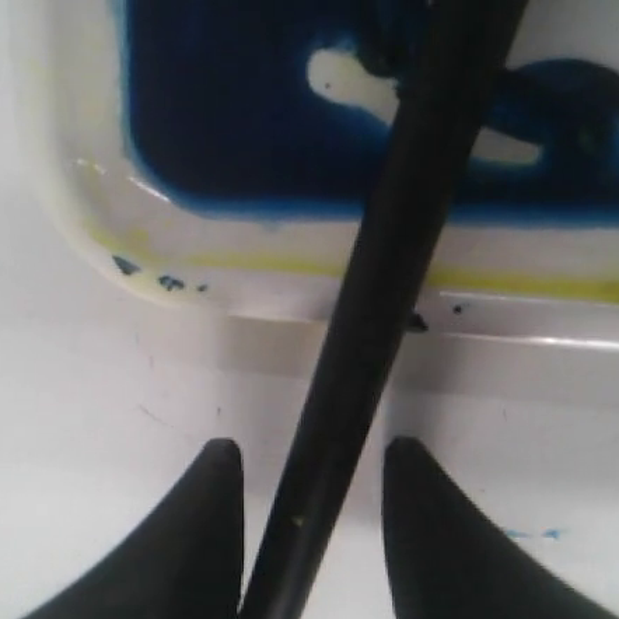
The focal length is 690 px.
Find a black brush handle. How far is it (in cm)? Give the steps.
Position in the image: (447, 97)
Endpoints: (332, 318), (399, 343)
Size in the image = √((399 - 332)² + (343 - 318)²) = 72 px
Actual size ≈ 1.1 cm
Depth = focal length · actual size / size in the image = 690 · 1.1 / 72 = 10.5 cm
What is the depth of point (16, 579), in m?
0.164
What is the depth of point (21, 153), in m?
0.134
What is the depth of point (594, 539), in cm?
12.3
